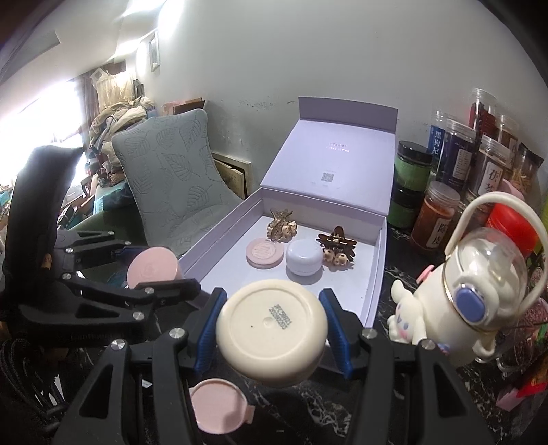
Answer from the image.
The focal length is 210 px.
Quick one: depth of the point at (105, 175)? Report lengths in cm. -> 161.5cm
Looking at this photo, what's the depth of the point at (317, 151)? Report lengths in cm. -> 37.3cm
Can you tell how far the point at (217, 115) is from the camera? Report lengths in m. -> 0.903m
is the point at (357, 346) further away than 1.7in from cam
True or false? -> true
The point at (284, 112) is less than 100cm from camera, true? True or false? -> true
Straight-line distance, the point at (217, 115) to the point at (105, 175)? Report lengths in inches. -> 64.2in
